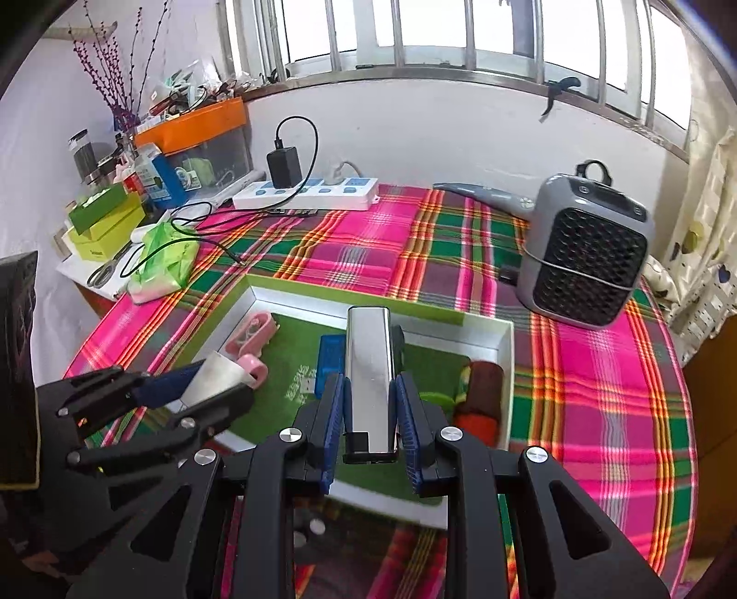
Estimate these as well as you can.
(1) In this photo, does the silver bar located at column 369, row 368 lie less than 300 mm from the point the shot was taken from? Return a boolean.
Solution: true
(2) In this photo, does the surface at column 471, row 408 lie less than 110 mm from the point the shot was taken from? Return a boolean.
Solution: false
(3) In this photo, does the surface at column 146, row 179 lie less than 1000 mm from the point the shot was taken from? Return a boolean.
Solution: true
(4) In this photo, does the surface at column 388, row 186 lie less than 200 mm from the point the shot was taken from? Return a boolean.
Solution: false
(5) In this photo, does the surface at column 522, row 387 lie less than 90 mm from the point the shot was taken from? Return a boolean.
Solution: false
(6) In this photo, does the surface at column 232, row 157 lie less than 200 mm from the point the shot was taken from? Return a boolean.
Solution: false
